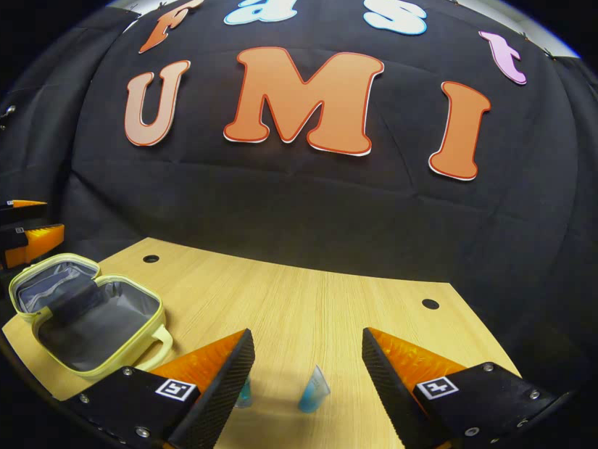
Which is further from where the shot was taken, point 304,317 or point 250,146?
point 250,146

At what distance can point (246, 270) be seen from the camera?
62.1 centimetres

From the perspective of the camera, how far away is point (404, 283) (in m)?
0.633

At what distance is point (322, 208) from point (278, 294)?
26.2 centimetres

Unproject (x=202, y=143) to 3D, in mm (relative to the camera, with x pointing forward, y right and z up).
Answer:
(534, -250, 237)

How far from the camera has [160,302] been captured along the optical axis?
341 millimetres

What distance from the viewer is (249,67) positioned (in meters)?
0.440

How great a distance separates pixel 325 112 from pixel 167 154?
444 mm

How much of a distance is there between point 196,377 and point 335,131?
53.1 centimetres

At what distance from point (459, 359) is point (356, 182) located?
52.7cm

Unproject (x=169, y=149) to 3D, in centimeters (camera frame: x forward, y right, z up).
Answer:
(54.8, -36.1, 24.1)

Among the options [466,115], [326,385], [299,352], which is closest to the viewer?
[326,385]

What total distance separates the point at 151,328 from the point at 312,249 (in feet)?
1.510

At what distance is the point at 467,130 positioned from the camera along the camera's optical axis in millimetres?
424

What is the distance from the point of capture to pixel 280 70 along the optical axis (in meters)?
0.436

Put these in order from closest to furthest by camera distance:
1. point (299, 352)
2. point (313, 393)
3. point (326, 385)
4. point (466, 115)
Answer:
point (326, 385) < point (313, 393) < point (299, 352) < point (466, 115)

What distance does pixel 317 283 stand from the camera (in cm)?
60.3

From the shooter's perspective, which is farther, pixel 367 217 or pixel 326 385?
pixel 367 217

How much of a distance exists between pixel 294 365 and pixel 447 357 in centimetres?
32.2

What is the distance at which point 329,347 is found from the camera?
1.255ft

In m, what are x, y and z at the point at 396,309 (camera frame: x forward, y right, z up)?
(0.512, 0.245, -0.241)

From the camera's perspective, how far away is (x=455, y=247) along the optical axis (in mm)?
567

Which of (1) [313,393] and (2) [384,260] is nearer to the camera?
(1) [313,393]
